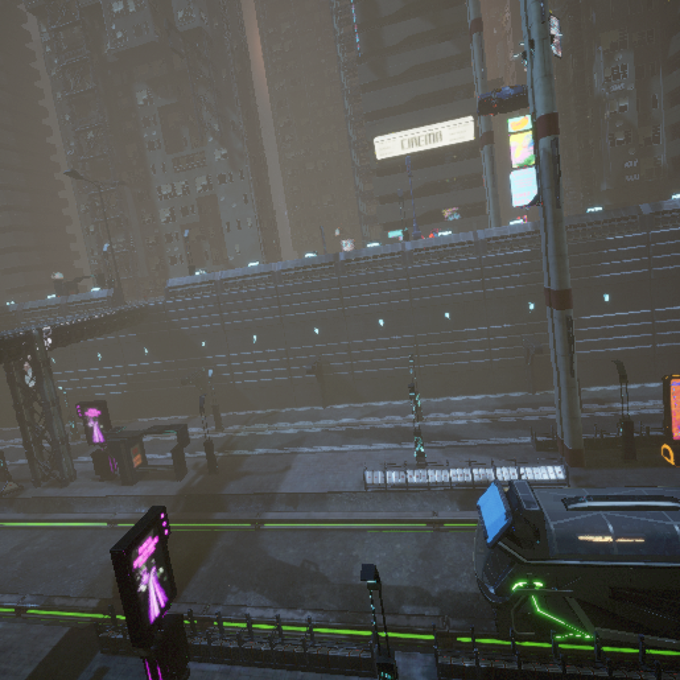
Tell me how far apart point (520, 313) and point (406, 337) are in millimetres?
9567

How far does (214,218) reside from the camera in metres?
57.4

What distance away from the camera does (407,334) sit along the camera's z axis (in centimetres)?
3836

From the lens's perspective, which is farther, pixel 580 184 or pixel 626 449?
pixel 580 184

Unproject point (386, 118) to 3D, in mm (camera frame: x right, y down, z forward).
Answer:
(4871, -24202, 44755)

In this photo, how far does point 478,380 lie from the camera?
3811 cm

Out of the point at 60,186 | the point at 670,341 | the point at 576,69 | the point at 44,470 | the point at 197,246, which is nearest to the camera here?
the point at 44,470

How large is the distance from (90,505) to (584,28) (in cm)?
6109

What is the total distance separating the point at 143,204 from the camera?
5381 centimetres

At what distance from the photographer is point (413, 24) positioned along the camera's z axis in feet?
139

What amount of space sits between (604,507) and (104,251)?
1875 inches

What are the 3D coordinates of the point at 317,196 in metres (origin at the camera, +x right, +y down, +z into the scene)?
(-4.27, -26.14, 74.28)

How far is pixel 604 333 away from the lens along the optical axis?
3549cm

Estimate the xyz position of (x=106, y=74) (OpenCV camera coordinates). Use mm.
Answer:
(-30250, -34367, 50273)

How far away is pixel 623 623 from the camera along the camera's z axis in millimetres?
14771

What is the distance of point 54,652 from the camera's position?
668 inches

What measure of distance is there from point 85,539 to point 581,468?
29.9 m

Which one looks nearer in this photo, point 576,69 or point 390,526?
point 390,526

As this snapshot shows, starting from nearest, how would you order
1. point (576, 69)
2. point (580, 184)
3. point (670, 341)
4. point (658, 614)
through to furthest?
point (658, 614), point (670, 341), point (576, 69), point (580, 184)

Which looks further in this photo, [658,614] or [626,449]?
[626,449]

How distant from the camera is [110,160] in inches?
1986

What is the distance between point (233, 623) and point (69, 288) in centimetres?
4213

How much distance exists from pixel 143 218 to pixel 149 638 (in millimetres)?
52627
